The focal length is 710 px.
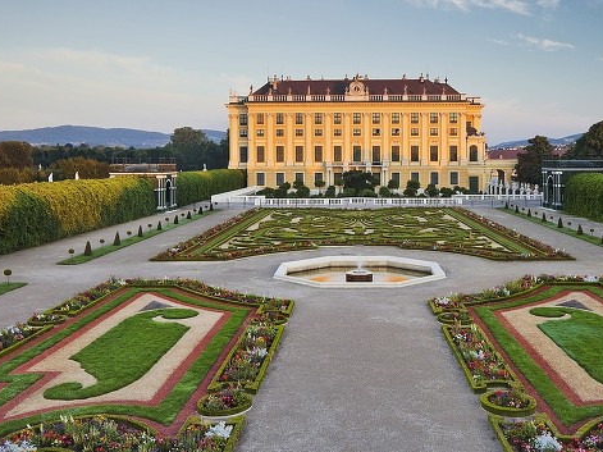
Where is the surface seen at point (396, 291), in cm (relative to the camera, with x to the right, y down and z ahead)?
(315, 217, 2335)

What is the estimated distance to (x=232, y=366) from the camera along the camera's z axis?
47.6 ft

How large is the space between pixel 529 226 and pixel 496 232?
222 inches

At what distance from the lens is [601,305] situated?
20548mm

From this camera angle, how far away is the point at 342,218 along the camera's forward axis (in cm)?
4991

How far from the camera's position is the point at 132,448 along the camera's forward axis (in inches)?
430

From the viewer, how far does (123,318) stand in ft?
66.7

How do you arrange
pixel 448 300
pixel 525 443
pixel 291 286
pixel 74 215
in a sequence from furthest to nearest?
1. pixel 74 215
2. pixel 291 286
3. pixel 448 300
4. pixel 525 443

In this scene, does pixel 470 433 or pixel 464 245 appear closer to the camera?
pixel 470 433

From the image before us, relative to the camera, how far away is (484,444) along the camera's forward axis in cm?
1073

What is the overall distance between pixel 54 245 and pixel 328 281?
18388mm

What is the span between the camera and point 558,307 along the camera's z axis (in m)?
20.2

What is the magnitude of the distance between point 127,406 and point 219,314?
25.2 feet

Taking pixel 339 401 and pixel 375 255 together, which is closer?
pixel 339 401

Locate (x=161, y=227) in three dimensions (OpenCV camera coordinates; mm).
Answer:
(-8942, 84, 46611)

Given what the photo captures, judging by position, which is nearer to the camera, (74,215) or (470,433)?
(470,433)

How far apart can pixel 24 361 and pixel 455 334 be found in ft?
32.1

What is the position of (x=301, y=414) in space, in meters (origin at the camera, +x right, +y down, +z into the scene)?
(0.01, 3.23, 12.20)

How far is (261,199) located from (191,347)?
4883 cm

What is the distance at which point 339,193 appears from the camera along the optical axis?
71806mm

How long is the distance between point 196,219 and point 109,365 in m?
37.2

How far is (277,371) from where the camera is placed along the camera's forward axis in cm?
1468

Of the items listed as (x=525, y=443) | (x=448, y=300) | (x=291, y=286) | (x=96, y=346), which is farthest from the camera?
(x=291, y=286)
